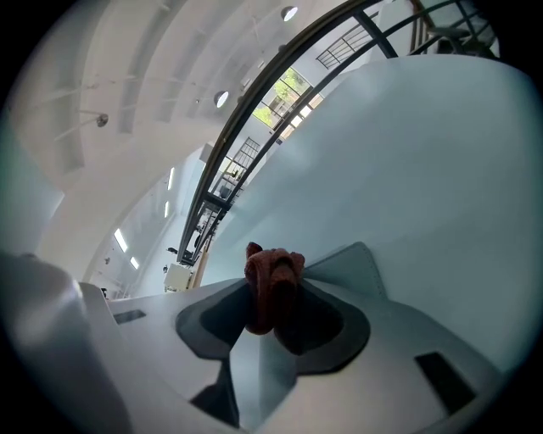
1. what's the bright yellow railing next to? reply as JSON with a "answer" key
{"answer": "the railing is dark, not bright yellow; it runs along the edge of the pale surface"}
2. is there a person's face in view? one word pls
No
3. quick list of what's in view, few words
gripper, reddish-brown item, pale surface, dark railing, windows, ceiling lights
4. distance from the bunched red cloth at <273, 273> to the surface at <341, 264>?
2.5 inches.
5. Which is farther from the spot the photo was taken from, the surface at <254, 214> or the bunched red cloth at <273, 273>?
The surface at <254, 214>.
